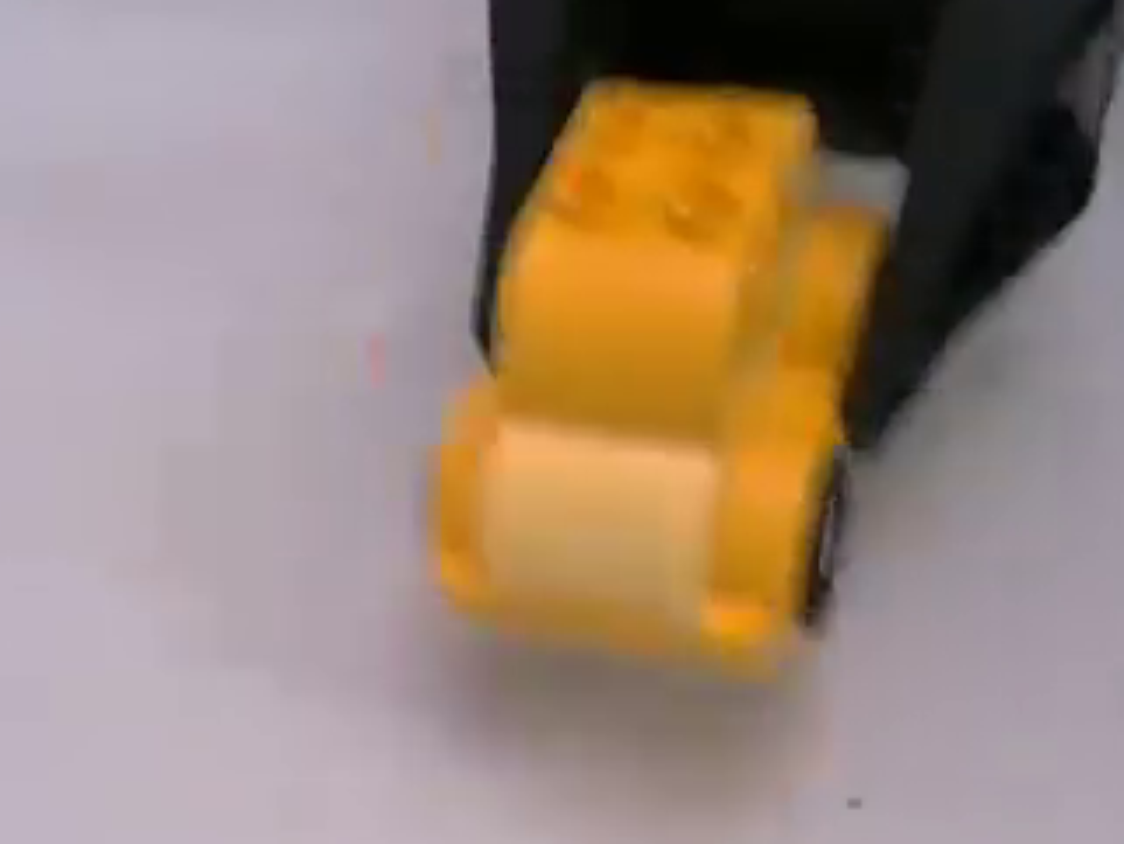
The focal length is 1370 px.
Q1. Please work out how wide the yellow car is. [centimeters]
A1. 4.9 centimeters.

Q2. The yellow car, length end to end (centimeters)?
A2. 8.4 centimeters.

Q3. Report the depth value at the yellow car. [centimeters]
A3. 18.5 centimeters.

